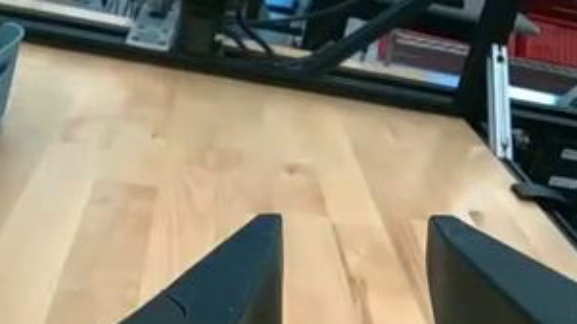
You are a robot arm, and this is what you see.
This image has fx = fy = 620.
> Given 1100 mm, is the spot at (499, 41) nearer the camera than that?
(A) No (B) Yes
B
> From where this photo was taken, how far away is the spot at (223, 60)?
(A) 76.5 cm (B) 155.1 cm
A
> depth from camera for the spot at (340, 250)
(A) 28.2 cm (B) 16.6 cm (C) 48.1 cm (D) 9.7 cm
C
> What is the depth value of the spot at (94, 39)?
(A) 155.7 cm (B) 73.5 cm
B
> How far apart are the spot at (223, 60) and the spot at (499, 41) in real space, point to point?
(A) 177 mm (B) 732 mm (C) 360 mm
C
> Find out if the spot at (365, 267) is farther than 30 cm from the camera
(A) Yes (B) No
A
